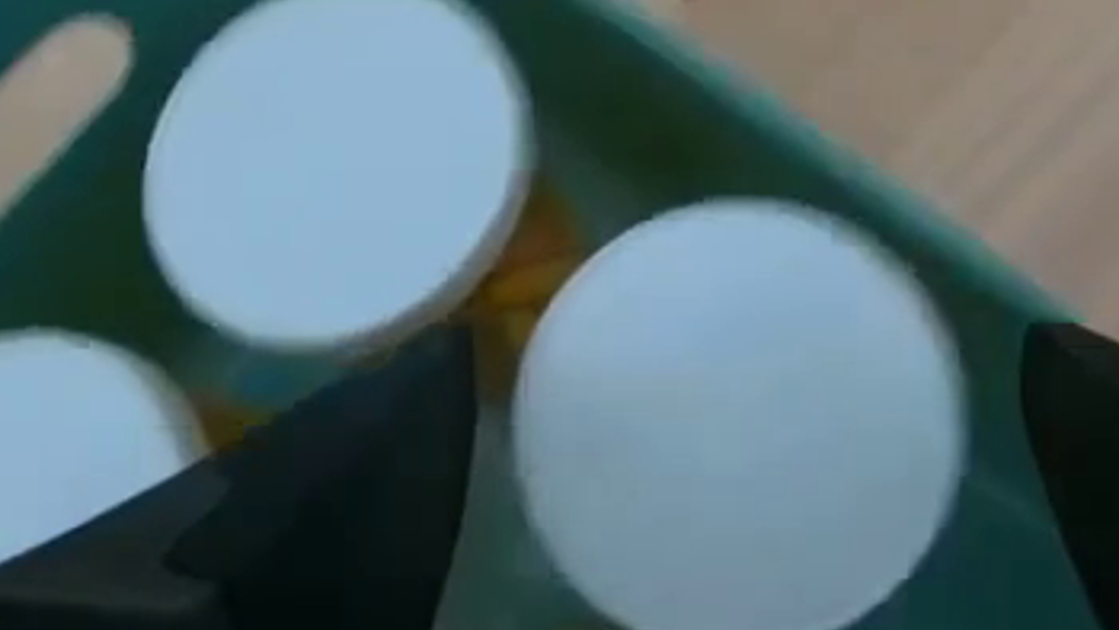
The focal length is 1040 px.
Is the smaller cap at x=36, y=423 the wrong answer to 'which is more to the left in this image, the smaller cap at x=36, y=423 or the white cap at x=740, y=388?' No.
After rotating the image 360 degrees, does the white cap at x=740, y=388 appear to the left of the smaller cap at x=36, y=423? No.
